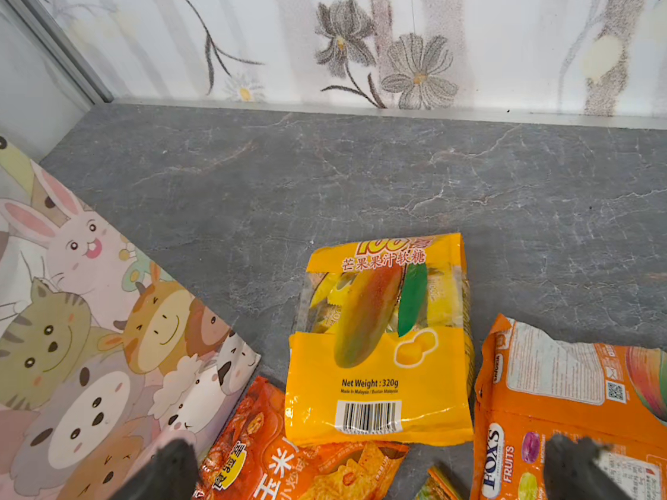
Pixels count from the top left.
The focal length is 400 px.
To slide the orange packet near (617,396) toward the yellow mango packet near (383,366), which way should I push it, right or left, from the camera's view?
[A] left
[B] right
A

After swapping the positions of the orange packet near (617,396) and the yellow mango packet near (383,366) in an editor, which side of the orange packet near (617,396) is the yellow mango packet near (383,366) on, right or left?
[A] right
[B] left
A

